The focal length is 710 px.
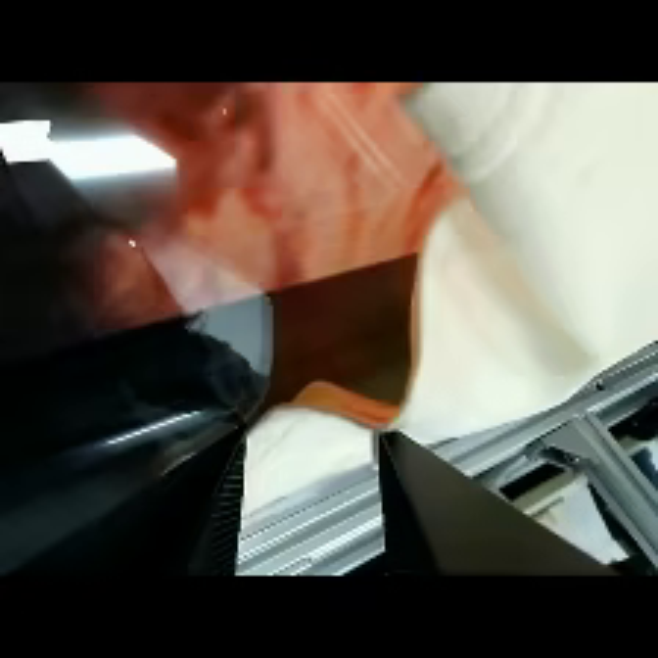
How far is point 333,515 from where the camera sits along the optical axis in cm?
34.8

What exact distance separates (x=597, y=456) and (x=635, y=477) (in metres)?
0.02

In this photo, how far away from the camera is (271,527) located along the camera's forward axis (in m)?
0.33

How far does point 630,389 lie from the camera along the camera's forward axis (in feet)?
1.47

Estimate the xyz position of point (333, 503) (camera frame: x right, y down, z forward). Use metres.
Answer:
(0.013, 0.081, 0.347)

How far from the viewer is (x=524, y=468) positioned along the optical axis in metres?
0.41

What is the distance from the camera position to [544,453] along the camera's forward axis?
1.333 ft

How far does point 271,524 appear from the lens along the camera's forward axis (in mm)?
326

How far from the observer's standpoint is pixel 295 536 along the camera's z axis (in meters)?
0.34

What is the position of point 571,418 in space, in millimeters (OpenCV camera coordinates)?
(154, 46, 409)

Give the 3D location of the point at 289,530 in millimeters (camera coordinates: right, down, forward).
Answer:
(-8, 91, 336)

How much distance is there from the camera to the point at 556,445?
1.313 feet

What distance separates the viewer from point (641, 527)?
388 mm
